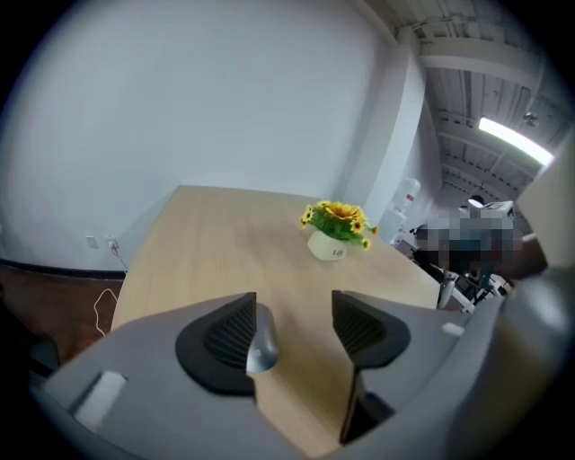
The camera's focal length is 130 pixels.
> What's the depth of the surface at (304,270) in this frame?
(A) 70.9 cm
(B) 33.9 cm
B
> What's the distance to the sunflower pot at (334,228) from the camera position?
(A) 22.2 cm
(B) 36.5 cm
B
> Give an estimate of the distance between the surface at (290,102) and the sunflower pot at (334,228).
(A) 49.2 cm
(B) 80.3 cm
B
> In this picture, how far from the camera is the surface at (314,284)?
(A) 50.1 cm
(B) 19.0 cm
(C) 30.9 cm
C
> Relative to the camera, is the surface at (206,144) nearer than the surface at (333,193)?
(A) Yes
(B) No
A
> Give me the depth of the surface at (276,249).
(A) 10.7 cm
(B) 20.2 cm
(C) 38.2 cm
C
